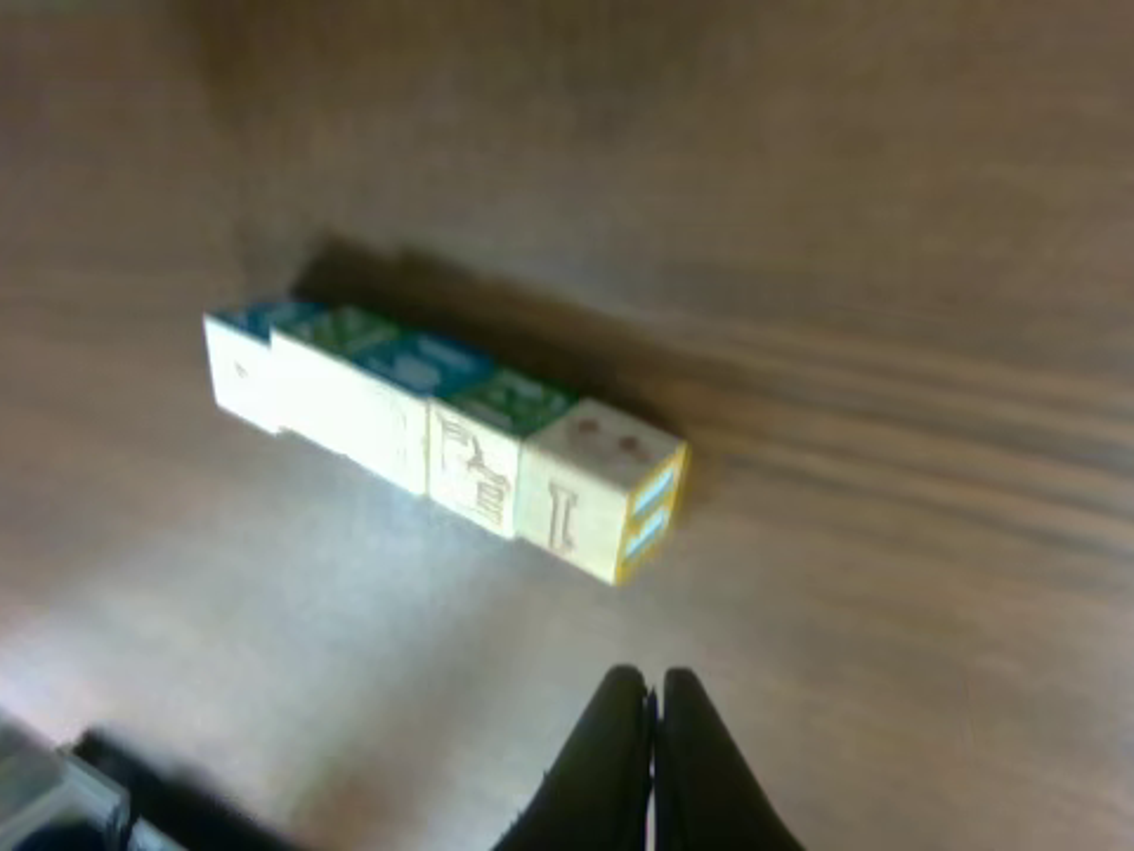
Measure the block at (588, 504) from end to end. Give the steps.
Physical size ≈ 3.9 cm
Edge pixels: (562, 557), (632, 417)
Size in pixels = √((632 - 562)² + (557 - 417)²) = 157 px
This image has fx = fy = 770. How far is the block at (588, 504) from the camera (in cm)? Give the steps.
Depth = focal length × physical size / size in pixels = 770 × 3.9 / 157 = 19.1 cm
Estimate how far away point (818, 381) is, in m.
0.171
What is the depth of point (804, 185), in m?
0.157
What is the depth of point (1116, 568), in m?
0.155
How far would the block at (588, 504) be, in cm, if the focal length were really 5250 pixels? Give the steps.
Depth = focal length × physical size / size in pixels = 5250 × 3.9 / 157 = 130.4 cm
